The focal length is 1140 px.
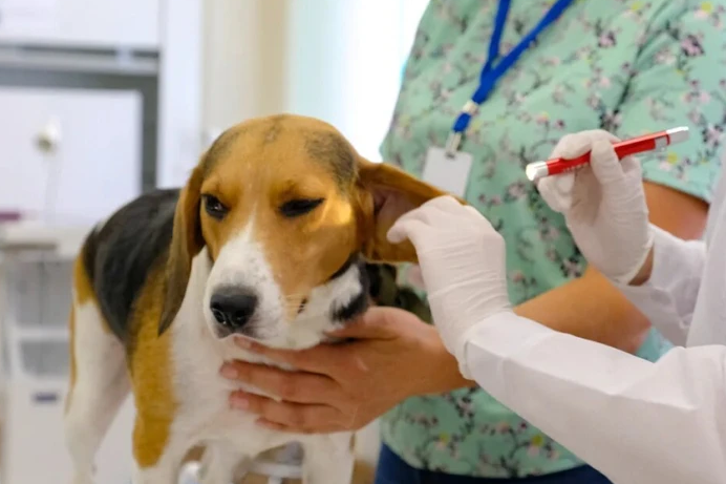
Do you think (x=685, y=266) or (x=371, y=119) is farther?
(x=371, y=119)

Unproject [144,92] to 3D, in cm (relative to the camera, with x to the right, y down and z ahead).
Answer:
(-116, -79, 602)

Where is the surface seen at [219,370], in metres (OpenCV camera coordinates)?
(-0.15, 0.14, 1.21)

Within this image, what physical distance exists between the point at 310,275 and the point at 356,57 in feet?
12.6

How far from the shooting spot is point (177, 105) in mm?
5892

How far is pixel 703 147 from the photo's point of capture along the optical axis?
1.33m

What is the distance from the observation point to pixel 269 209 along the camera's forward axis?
1.12 metres

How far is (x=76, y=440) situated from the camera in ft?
4.76

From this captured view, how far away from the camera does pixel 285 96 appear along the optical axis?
587 cm

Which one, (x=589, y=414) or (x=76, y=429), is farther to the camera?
(x=76, y=429)

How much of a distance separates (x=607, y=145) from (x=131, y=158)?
486cm

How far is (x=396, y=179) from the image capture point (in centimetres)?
120

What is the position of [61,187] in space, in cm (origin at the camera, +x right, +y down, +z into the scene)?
(-149, -27, 558)

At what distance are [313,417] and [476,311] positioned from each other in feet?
1.03

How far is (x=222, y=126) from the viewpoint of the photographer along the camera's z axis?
6.21 meters

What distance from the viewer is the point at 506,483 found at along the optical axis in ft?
4.55

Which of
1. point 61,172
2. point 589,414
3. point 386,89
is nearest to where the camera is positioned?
point 589,414

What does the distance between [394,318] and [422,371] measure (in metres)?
0.07

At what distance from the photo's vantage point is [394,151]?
155cm

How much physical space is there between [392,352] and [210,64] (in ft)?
17.0

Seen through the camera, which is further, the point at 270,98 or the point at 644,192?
the point at 270,98

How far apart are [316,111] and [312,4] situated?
63 cm

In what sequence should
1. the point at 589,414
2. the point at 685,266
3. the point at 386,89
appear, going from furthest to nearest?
the point at 386,89 → the point at 685,266 → the point at 589,414
